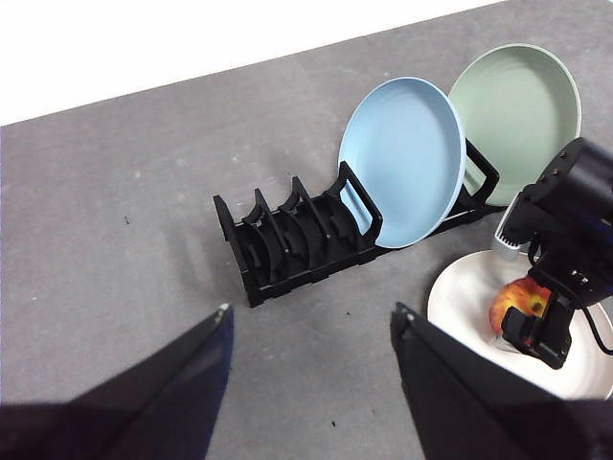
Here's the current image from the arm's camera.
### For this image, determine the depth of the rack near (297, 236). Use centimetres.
56.2

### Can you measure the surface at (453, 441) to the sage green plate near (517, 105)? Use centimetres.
54.9

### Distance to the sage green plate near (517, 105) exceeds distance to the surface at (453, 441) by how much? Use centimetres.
45.8

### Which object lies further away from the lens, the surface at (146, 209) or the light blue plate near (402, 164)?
surface at (146, 209)

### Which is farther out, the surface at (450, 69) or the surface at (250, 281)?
surface at (450, 69)

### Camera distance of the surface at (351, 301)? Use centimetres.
52.8

